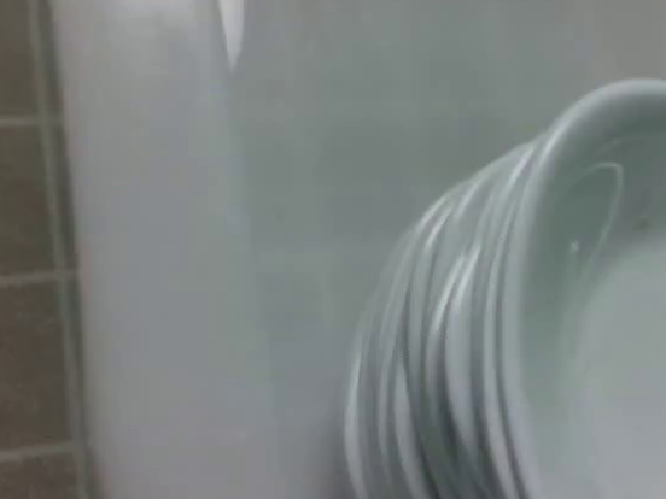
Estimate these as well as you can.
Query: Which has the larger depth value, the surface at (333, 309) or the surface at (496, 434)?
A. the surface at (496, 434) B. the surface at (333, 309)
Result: B.
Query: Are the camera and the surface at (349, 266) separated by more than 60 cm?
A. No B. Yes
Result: A.
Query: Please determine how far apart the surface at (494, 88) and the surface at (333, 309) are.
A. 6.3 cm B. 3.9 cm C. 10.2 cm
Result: C.
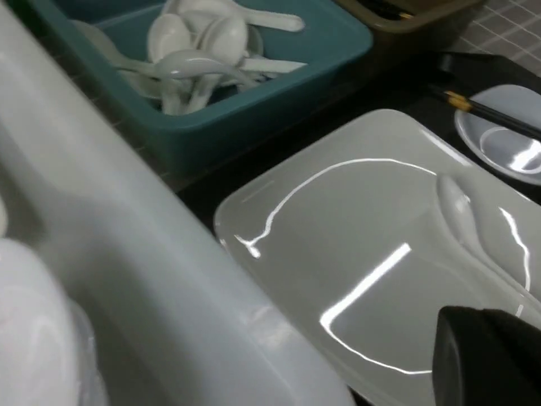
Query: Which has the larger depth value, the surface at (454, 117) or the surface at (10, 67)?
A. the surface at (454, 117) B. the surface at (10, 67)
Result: A.
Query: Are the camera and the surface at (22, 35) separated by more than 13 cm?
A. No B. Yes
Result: B.
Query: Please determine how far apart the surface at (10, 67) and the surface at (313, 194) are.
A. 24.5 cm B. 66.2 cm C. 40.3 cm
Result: A.
